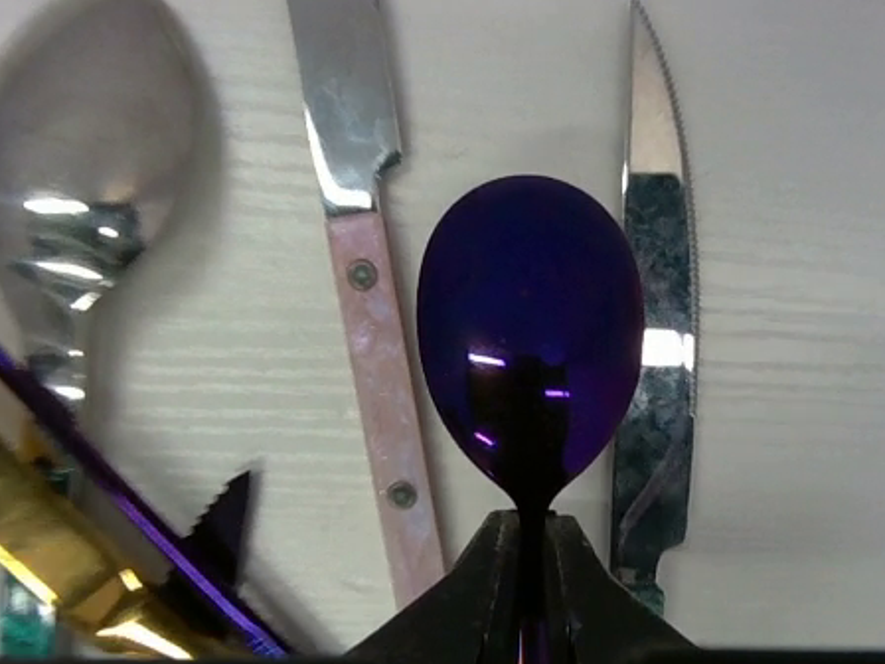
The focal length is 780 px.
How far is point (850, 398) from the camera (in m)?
0.17
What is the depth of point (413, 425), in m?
0.16
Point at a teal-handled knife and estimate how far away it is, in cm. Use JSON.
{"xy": [652, 453], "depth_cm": 16.6}
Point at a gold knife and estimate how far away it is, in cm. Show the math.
Pixel: (30, 528)
Endpoints: (10, 572), (71, 504)
Span in the image = √((71 − 10)² + (572 − 504)²) = 91 px
True span ≈ 1.9 cm
Depth = focal length × true span ÷ span in the image = 780 × 1.9 ÷ 91 = 16.3 cm
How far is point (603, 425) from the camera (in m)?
0.13
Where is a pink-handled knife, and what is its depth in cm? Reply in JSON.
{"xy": [332, 0], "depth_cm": 14.9}
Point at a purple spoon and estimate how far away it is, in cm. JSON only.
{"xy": [530, 291], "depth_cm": 12.6}
